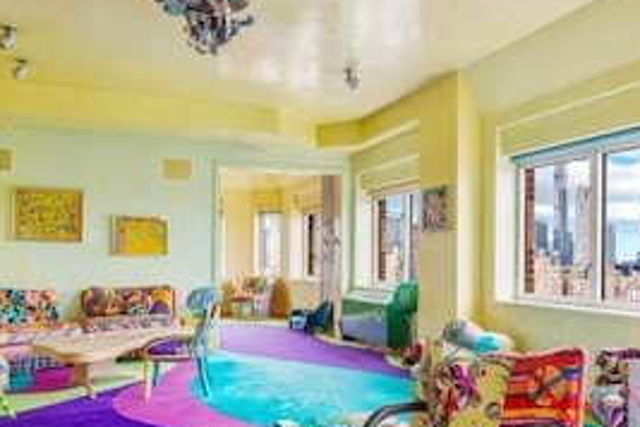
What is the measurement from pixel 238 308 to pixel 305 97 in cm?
586

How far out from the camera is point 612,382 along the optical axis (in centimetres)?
394

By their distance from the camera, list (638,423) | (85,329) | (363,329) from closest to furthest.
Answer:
1. (638,423)
2. (85,329)
3. (363,329)

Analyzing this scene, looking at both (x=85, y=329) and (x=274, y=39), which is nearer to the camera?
(x=274, y=39)

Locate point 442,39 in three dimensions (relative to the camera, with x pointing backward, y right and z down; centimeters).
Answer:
(-509, 95, -130)

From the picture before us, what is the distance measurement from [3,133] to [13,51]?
1907 millimetres

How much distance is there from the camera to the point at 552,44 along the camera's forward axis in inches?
189

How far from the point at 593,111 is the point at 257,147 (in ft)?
14.2

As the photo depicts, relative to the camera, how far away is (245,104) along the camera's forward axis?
740cm

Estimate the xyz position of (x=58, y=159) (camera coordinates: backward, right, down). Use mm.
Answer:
(-7472, -2815, -555)

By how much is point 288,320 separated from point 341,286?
2.17 m

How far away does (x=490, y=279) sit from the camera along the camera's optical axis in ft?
19.3

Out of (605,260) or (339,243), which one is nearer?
(605,260)

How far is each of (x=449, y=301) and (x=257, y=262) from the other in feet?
23.6

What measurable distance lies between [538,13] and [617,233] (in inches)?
70.0

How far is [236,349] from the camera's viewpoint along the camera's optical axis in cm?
785

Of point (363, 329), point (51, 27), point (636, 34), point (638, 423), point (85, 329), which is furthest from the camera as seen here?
point (363, 329)

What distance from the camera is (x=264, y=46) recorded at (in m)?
5.34

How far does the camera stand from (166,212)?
780 centimetres

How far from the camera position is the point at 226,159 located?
8132 mm

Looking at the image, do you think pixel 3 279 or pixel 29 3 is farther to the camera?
pixel 3 279

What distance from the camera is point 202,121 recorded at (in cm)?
723

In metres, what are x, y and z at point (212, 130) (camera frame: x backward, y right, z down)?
(-7.32, -1.14, -0.86)
